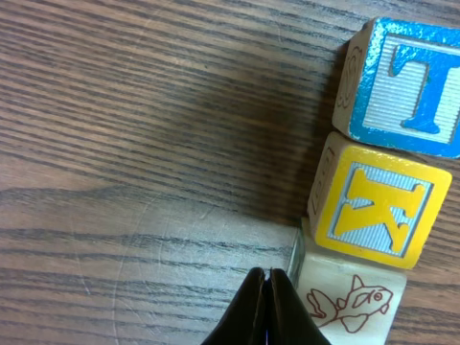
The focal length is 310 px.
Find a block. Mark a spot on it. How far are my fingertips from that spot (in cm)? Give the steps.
Where the fingertips would meet: pixel (265, 285), depth ≈ 9.5 cm
Block: pixel (418, 67), depth ≈ 7.3 cm
Forward = object depth − fingertip depth = 7.3 − 9.5 = -2.2 cm
Right of the fingertips ≈ 3.6 cm
Down from the fingertips ≈ -6.0 cm
Distance = √(forward² + right² + down²) = √((-2.2)² + 3.6² + (-6.0)²) = 7.3 cm
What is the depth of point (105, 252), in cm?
12.6
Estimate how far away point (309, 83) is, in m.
0.106
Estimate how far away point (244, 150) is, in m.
0.113
